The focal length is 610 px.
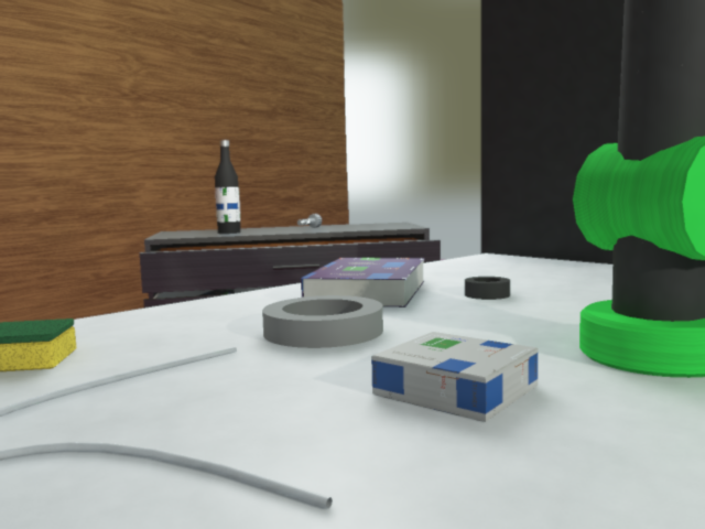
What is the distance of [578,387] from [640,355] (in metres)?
0.06

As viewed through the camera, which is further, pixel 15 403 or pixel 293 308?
pixel 293 308

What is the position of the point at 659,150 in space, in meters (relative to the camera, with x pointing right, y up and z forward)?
(0.213, 0.079, 0.426)

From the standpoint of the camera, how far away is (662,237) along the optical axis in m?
0.42

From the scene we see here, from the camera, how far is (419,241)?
1.79 metres

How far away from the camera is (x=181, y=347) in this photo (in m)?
0.54

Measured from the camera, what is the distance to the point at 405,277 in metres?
0.69

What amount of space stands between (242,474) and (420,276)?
546mm

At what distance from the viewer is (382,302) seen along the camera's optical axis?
687mm

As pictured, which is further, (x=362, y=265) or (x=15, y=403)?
(x=362, y=265)

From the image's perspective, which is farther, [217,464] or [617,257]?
[617,257]

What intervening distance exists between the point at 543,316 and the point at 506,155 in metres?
0.53

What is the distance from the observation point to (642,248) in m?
0.44

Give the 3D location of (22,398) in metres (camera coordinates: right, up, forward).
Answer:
(-0.226, -0.092, 0.420)

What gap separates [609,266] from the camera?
3.068 ft

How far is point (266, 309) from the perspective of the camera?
1.883 ft

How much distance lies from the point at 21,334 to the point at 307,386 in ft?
0.78
